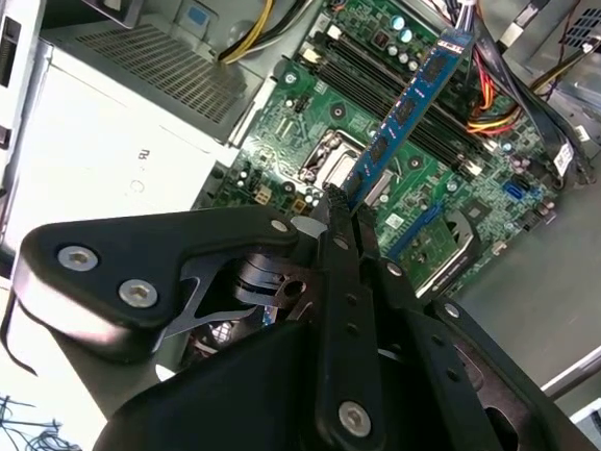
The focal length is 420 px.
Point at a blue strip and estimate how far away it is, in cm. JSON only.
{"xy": [450, 49], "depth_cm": 14.3}
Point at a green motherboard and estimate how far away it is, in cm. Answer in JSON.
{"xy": [484, 190], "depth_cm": 34.3}
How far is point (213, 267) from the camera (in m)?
0.097
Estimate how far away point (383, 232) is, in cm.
36.9
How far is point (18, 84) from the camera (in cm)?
16.3
